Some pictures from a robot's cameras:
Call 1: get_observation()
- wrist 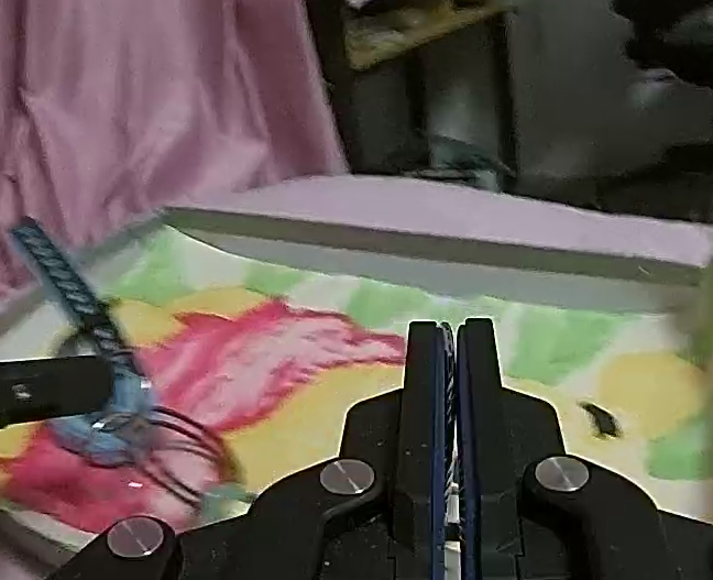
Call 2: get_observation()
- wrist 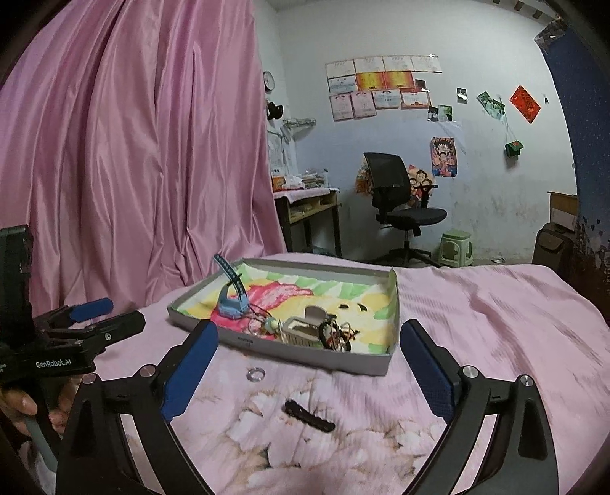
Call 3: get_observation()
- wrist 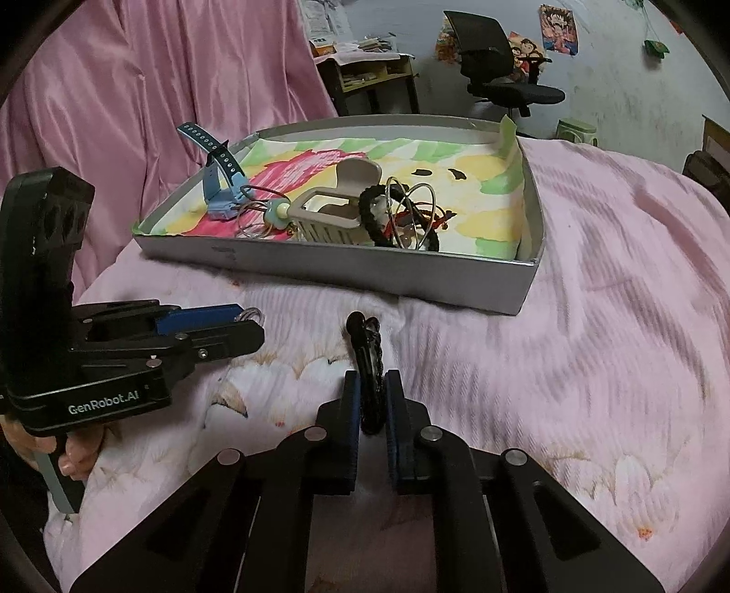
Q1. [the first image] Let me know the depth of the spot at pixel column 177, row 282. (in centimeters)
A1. Roughly 40.1 centimetres from the viewpoint.

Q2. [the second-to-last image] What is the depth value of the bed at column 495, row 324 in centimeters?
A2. Depth: 25.7 centimetres.

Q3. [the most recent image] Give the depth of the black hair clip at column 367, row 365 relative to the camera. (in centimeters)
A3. Somewhere near 11.6 centimetres.

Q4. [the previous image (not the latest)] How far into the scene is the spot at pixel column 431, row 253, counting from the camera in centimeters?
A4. That's 191.5 centimetres.

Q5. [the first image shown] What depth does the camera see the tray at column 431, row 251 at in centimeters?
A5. It's roughly 37.9 centimetres from the lens.

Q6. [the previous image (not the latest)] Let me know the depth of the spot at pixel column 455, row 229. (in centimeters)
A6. Around 180.6 centimetres.

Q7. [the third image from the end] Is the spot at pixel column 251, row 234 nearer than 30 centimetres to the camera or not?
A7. no

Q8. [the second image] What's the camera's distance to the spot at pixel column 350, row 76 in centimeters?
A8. Approximately 170.3 centimetres.

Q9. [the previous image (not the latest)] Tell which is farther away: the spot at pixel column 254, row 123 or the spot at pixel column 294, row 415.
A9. Probably the spot at pixel column 254, row 123.

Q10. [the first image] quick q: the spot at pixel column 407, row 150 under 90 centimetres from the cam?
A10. no

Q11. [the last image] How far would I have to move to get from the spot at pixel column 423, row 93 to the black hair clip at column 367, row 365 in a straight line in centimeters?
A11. I get 205.0 centimetres.

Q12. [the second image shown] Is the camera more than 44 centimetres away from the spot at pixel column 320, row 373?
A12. no

